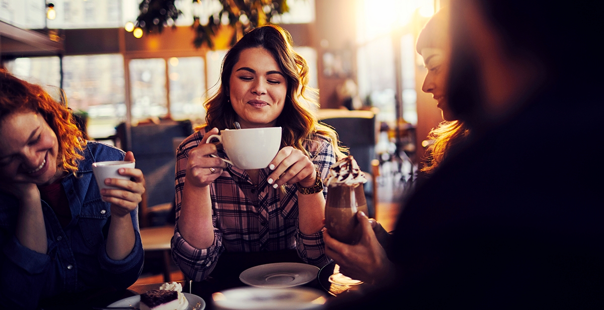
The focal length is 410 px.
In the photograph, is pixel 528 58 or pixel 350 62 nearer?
pixel 528 58

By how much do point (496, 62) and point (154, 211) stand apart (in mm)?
2688

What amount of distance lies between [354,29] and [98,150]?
9.03 m

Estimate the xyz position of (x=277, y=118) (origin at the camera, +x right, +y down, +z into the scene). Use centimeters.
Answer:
(-9, -13, 142)

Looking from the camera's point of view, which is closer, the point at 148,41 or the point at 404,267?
the point at 404,267

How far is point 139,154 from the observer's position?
3.11 meters

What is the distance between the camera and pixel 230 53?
54.1 inches

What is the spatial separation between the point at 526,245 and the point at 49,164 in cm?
92

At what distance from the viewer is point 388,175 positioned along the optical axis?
6.89 metres

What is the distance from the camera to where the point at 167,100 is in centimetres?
1030

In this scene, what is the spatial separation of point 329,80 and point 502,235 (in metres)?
9.56

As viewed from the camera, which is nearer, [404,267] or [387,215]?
[404,267]

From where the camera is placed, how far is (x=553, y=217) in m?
0.54

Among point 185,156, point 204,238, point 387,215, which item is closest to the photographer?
point 204,238

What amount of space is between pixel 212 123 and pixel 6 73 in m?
0.61

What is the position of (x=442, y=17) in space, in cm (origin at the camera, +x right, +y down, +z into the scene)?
(31, -30, 90)

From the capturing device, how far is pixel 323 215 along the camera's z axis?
44.3 inches

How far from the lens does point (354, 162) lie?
74 centimetres

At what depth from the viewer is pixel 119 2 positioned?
986cm

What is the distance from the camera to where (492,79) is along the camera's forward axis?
2.01ft

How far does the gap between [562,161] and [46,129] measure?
37.9 inches

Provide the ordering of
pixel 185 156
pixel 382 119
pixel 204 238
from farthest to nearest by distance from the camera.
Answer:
1. pixel 382 119
2. pixel 185 156
3. pixel 204 238

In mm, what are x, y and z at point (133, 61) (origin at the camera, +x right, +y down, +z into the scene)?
(-4105, -2270, 9984)
